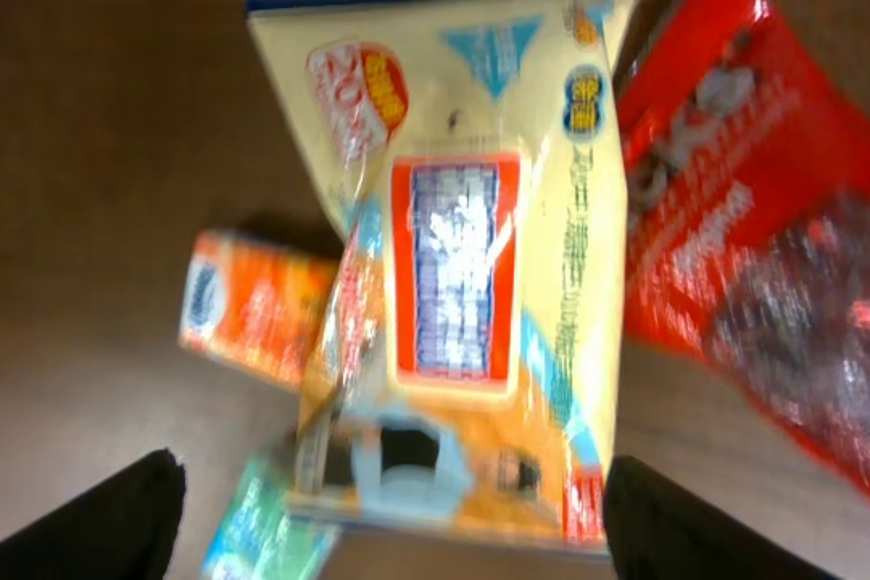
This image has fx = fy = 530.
jaw tip to the red bag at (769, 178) distance: 14 centimetres
remaining TCP advance to the orange box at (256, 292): 14 centimetres
lateral move to align with the orange box: 6 centimetres left
